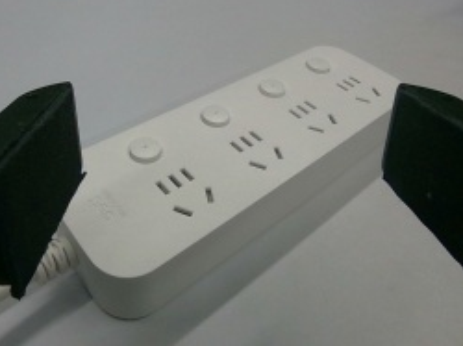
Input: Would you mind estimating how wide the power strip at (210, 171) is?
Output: roughly 73 millimeters
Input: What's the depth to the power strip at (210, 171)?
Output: roughly 177 millimeters
